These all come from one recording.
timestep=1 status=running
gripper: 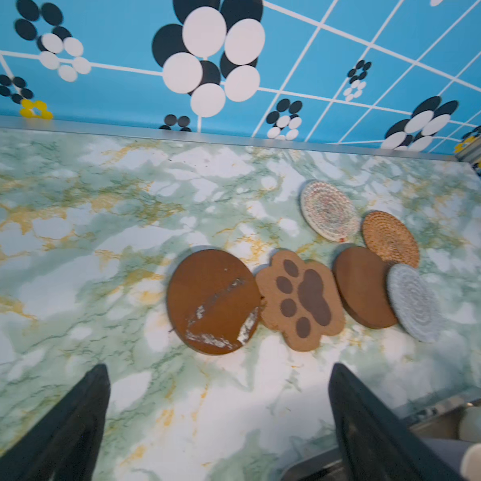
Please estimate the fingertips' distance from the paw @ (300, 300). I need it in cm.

27.3 centimeters.

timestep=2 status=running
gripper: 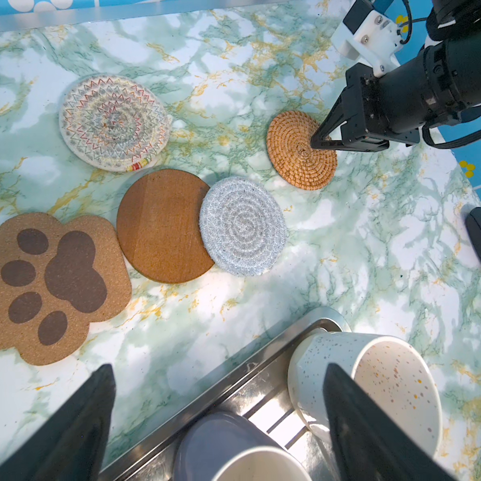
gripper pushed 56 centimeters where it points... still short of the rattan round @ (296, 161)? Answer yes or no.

No.

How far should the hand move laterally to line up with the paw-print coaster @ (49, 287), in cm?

Left by 13.7 centimeters.

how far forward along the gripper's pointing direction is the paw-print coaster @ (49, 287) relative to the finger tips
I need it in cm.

11.7 centimeters.

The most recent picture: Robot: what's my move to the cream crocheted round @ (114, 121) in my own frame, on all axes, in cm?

Left by 10.4 centimeters; up by 5.3 centimeters; forward by 23.5 centimeters.

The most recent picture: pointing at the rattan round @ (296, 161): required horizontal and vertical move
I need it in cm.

Right by 10.6 centimeters; up by 0.1 centimeters.

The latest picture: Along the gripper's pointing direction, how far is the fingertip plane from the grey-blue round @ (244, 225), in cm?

19.8 centimeters.

